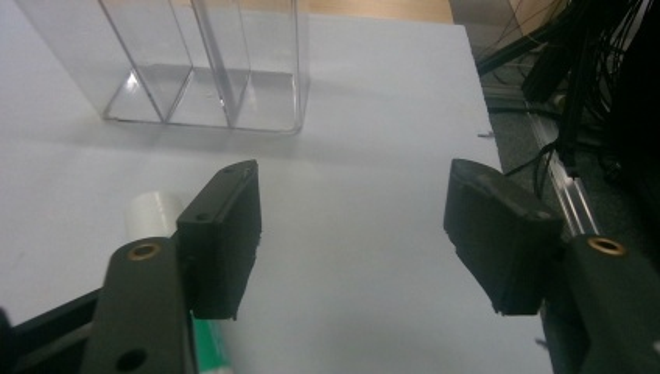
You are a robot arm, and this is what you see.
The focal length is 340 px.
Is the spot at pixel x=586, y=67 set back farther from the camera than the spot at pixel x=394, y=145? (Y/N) Y
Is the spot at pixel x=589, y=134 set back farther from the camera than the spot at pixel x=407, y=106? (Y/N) Y
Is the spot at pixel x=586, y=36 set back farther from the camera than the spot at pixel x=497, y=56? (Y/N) N
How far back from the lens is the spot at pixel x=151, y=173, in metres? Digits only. 0.191
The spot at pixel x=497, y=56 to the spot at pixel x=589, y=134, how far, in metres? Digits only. 0.432
